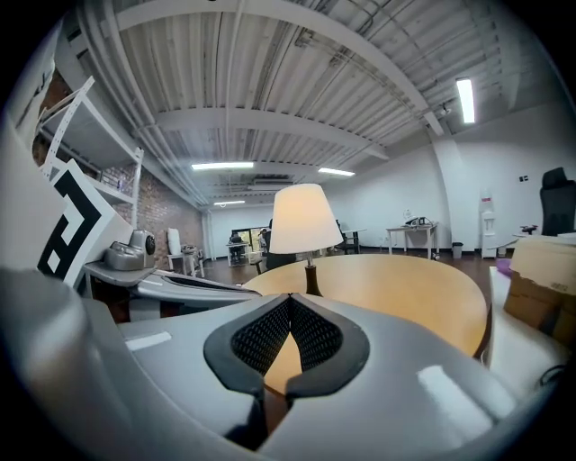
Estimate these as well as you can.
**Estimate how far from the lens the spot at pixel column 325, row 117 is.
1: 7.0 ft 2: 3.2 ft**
1

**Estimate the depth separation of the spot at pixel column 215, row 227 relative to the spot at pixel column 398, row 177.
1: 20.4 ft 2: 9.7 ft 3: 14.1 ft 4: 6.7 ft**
4

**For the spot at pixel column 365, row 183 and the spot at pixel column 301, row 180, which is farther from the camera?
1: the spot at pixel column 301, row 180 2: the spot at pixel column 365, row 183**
1

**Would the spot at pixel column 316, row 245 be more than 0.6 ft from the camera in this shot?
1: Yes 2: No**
1

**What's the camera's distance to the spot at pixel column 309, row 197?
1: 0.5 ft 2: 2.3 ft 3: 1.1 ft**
3

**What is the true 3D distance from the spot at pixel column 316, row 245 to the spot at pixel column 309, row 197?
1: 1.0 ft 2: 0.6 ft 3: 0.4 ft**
3

